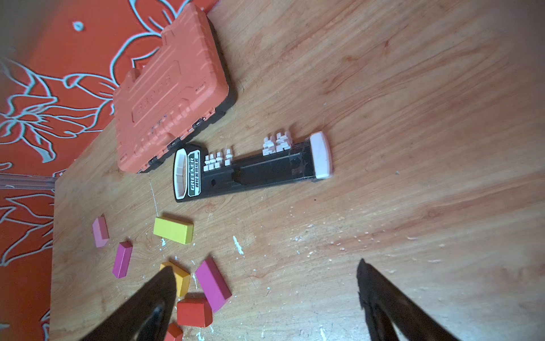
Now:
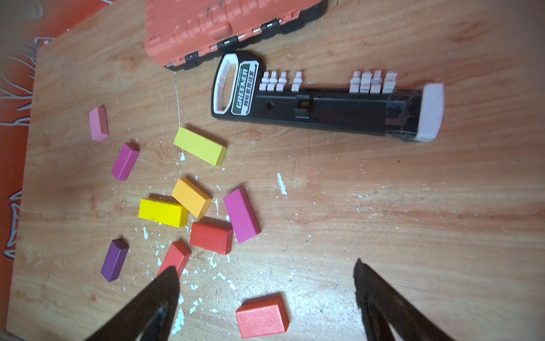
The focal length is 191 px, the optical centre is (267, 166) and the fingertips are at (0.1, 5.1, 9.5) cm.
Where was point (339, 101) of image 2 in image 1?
[257, 164]
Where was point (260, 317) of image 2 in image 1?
out of view
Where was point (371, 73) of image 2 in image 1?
[274, 137]
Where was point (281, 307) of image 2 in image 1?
out of view
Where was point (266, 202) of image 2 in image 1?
[230, 265]
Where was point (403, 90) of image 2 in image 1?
[298, 143]
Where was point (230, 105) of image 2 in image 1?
[186, 190]
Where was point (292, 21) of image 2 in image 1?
[212, 116]
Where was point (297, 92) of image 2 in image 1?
[229, 166]
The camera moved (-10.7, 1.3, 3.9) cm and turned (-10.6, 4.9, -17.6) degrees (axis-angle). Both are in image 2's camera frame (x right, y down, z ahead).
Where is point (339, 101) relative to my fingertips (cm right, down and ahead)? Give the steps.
Match in image 1: (257, 164)
Lens distortion: small
Corrected for the turn = (257, 164) rotated by (10.6, -4.9, 17.6) degrees = (247, 123)
Shift in x = 247 - 339 = -92 px
Pixels from centre = 247 - 267 = -20 px
Depth = (focal length × move right - pixels from centre × move ahead) / shift = (191 × (-10.7) - (-20) × 3.9) / (-92) = (-2043.7 - (-78)) / (-92) = -1965.7 / (-92) = 21.4 cm
Right of the camera ≈ 8.0 cm
Down from the camera ≈ -6.8 cm
Offset = (right, down, depth) - fingertips = (8.0, -6.8, 21.4) - (0.1, 5.1, 9.5) = (7.9, -11.9, 11.9) cm
Would the fingertips close on that exact spot? no
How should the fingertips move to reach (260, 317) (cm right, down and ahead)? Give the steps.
Match in image 1: out of view, so can't triangulate
Estimated depth ≈ 22.3 cm
Right of the camera ≈ -0.7 cm
Down from the camera ≈ 16.4 cm
Offset = (right, down, depth) - fingertips = (-0.7, 16.4, 22.3) - (0.1, 5.1, 9.5) = (-0.8, 11.3, 12.8) cm
Would the fingertips close on that exact spot? no
